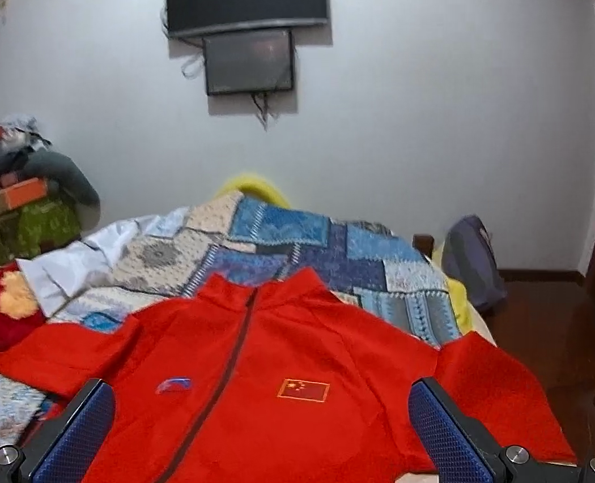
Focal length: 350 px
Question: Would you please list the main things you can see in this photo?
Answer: There is a red jacket, a patchwork-covered bed, a white cloth, a pile of items on the left, a dark bag-like object on the right, a wall-mounted screen with a dark panel below it, and two gripper fingers.

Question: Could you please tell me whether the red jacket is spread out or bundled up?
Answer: The red jacket is spread out with its sleeves extended to the sides.

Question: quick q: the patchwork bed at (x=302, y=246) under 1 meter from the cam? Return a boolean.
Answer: True

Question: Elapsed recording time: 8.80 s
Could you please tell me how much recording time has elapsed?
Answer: 8.80 s

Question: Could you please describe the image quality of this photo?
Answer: The photo is somewhat soft and grainy, with fine details slightly blurred.

